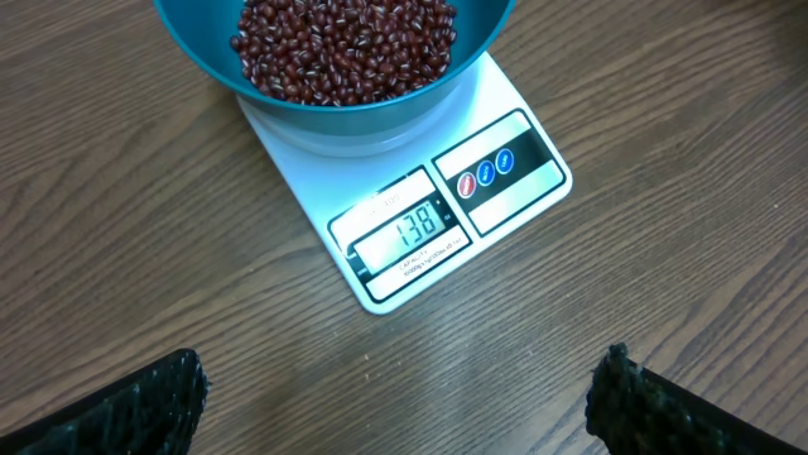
Relative to the jaws, the side-to-side position of the display @ (x=417, y=228) is 0.3 inches right.
Aligning the TCP with the scale @ (x=505, y=87) requires a shift to the right.
Along the gripper's pointing direction, the scale @ (x=505, y=87) lies ahead of the fingertips by 7.8 inches.
In the pointing direction, the distance still to close between the jaws and the display @ (x=417, y=228) is 5.7 inches.
